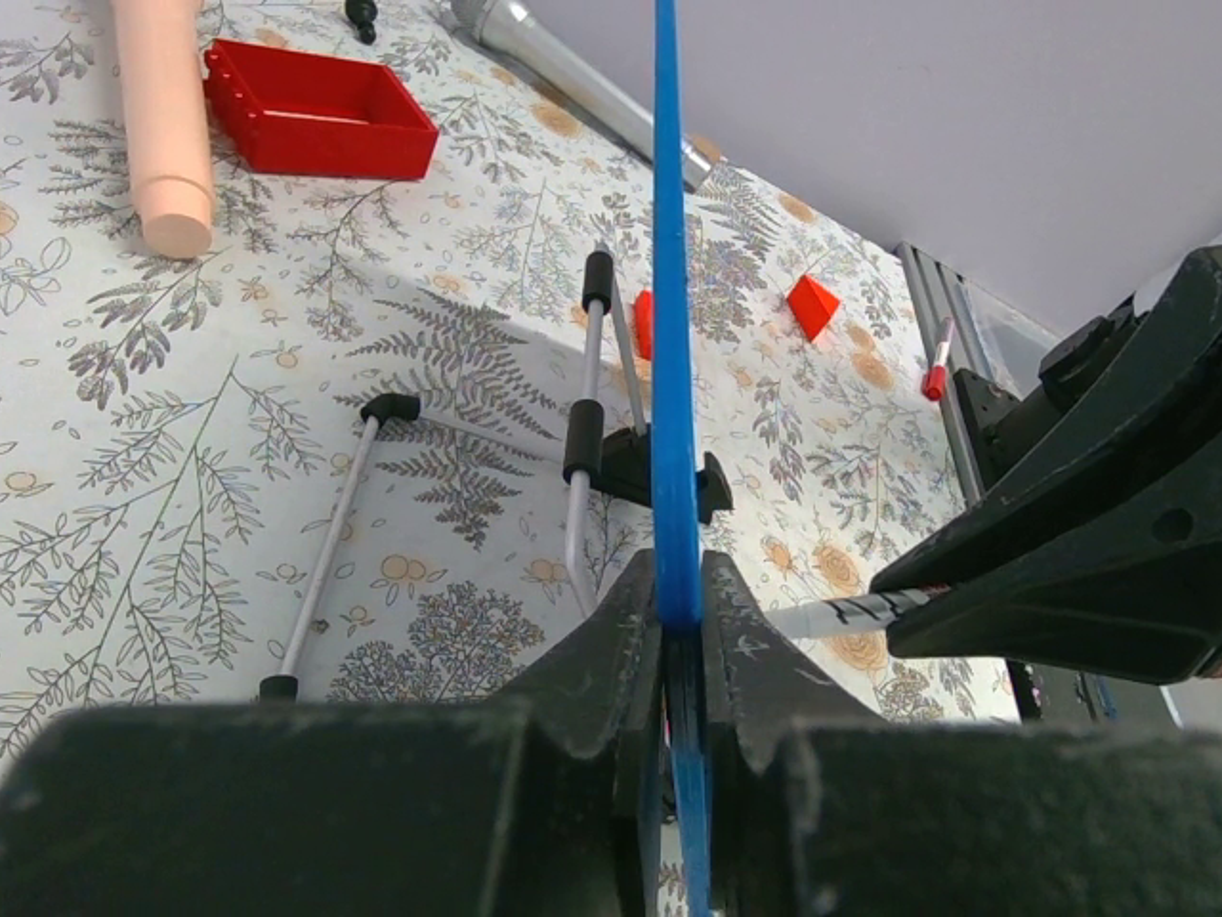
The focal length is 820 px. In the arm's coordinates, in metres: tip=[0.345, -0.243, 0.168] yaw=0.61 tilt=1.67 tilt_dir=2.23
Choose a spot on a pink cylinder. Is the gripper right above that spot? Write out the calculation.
Pink cylinder: pixel (163, 104)
Going straight down, the gripper lands at: (441, 869)
Error right in the image ≈ -0.199 m
Error up in the image ≈ 0.276 m
Image right, in the arm's axes = (cos(yaw), sin(yaw)) = (cos(0.61), sin(0.61)) = (0.820, 0.573)
Image up, in the arm's axes = (-sin(yaw), cos(yaw)) = (-0.573, 0.820)
Move = error right × image right + error up × image up = -0.199 × (0.820, 0.573) + 0.276 × (-0.573, 0.820) = (-0.321, 0.112) m
Goal = tip + move = (0.345, -0.243) + (-0.321, 0.112) = (0.024, -0.131) m
Distance to move = √((-0.321)² + 0.112²) = 0.340 m
Lined up (within 0.02 m)? 0.340 ≥ 0.02, so no
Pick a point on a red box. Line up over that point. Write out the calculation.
Red box: pixel (342, 100)
Going straight down, the gripper lands at: (441, 869)
Error right in the image ≈ -0.152 m
Error up in the image ≈ 0.390 m
Image right, in the arm's axes = (cos(yaw), sin(yaw)) = (cos(0.61), sin(0.61)) = (0.820, 0.573)
Image up, in the arm's axes = (-sin(yaw), cos(yaw)) = (-0.573, 0.820)
Move = error right × image right + error up × image up = -0.152 × (0.820, 0.573) + 0.390 × (-0.573, 0.820) = (-0.348, 0.233) m
Goal = tip + move = (0.345, -0.243) + (-0.348, 0.233) = (-0.003, -0.010) m
Distance to move = √((-0.348)² + 0.233²) = 0.419 m
Already lined up (within 0.02 m)? 0.419 ≥ 0.02, so no
